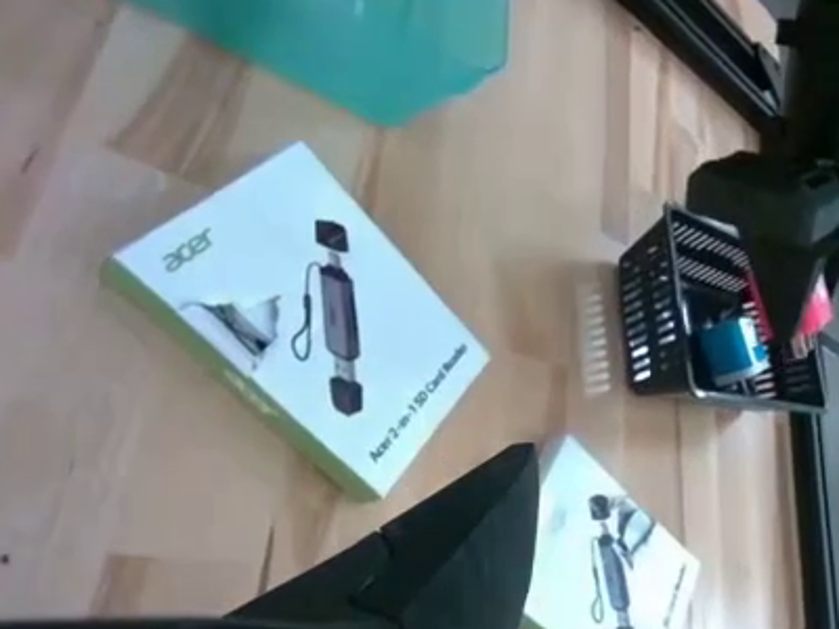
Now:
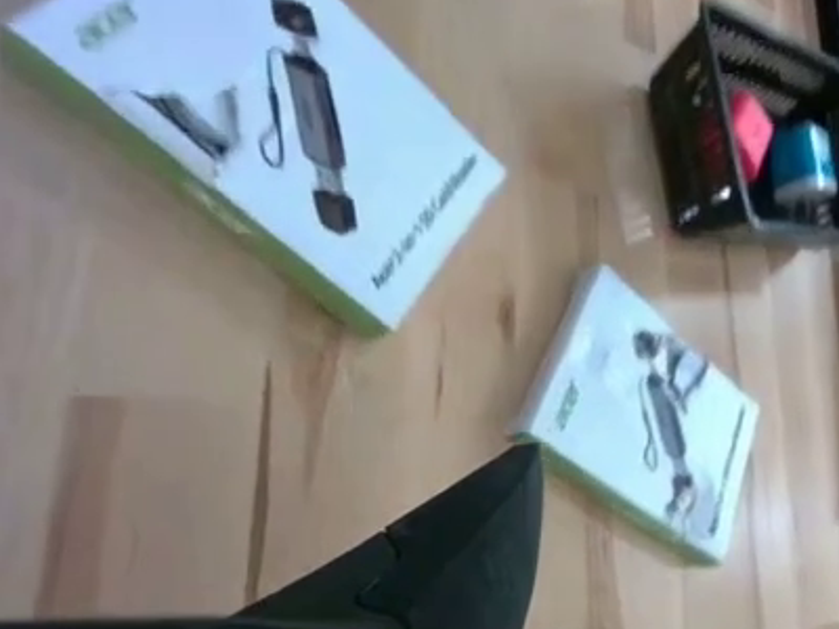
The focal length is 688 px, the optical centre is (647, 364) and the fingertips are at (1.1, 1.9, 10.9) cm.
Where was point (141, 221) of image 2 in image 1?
[186, 403]
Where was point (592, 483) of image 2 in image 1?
out of view
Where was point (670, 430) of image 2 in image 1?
[616, 585]
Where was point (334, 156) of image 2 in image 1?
[351, 349]
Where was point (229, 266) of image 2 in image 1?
[252, 443]
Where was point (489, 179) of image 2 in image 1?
[475, 364]
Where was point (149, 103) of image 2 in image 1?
[210, 311]
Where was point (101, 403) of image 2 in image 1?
[132, 561]
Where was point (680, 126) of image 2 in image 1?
[641, 304]
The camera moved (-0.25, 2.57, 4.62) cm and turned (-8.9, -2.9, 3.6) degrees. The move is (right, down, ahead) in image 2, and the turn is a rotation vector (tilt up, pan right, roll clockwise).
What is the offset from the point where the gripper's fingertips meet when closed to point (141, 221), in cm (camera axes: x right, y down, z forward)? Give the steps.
Same point in image 1: (186, 403)
Lens distortion: small
With the camera's turn undone = (186, 403) rotated by (8.9, 2.9, -3.6) degrees = (235, 323)
Disparity in y = 323 - 221 = 102 px
Pixels from centre = 323 - 364 = -41 px
Depth = (focal length * move down - pixels from centre * move ahead) / disparity = (688 * 2.57 - (-41) * 4.62) / 102 = (1768.16 - (-189.42)) / 102 = 1957.58 / 102 = 19.2 cm
Right of the camera ≈ -14.3 cm
Down from the camera ≈ -4.1 cm
From the fingertips = (right, down, depth) - fingertips = (-14.3, -4.1, 19.2) - (1.1, 1.9, 10.9) = (-15.4, -6.0, 8.3) cm
Would the fingertips close on that exact spot? no
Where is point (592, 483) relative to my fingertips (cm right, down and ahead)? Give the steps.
Same point in image 1: out of view, so can't triangulate
Estimated depth ≈ 26.7 cm
Right of the camera = (x - centre x) * depth / focal length = (592 - 647) * 26.7 / 688 = -2.1 cm
Down from the camera = (y - centre y) * depth / focal length = (483 - 364) * 26.7 / 688 = 4.6 cm
From the fingertips = (right, down, depth) - fingertips = (-2.1, 4.6, 26.7) - (1.1, 1.9, 10.9) = (-3.2, 2.7, 15.8) cm
Would the fingertips close on that exact spot? no
